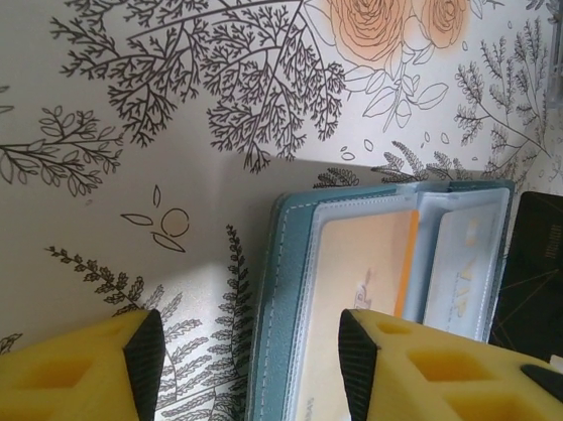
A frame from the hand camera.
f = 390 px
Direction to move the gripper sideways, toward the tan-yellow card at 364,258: right.
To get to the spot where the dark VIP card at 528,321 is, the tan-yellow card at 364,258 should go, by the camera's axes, 9.3cm right, 4.0cm down and 5.6cm forward.
